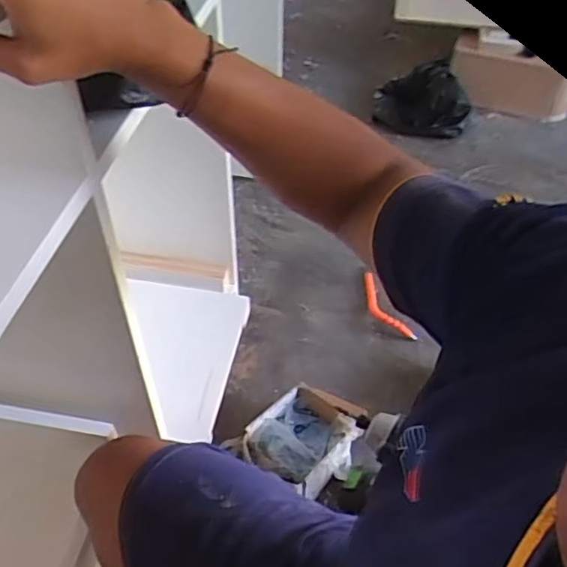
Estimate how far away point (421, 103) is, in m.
1.573
